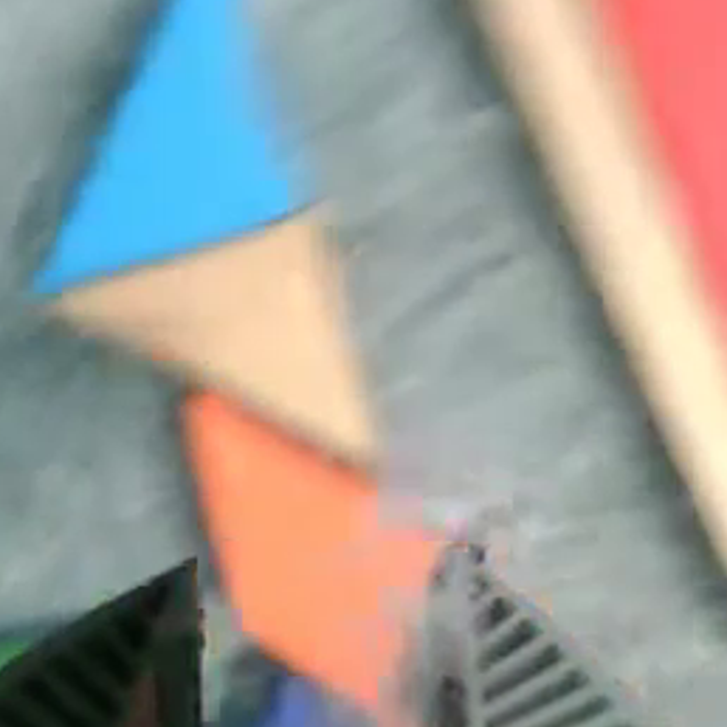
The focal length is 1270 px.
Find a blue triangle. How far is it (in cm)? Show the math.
Location: (190, 173)
Edges: (116, 109), (298, 193)
Apparent size = √((298 - 116)² + (193 - 109)²) = 200 px
True size ≈ 2.4 cm
Distance = focal length · true size / apparent size = 1270 · 2.4 / 200 = 15.2 cm
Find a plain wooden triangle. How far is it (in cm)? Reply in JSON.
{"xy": [246, 314], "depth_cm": 16.1}
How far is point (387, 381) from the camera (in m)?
0.171
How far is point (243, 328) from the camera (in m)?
0.162
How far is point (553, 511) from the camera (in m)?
0.175
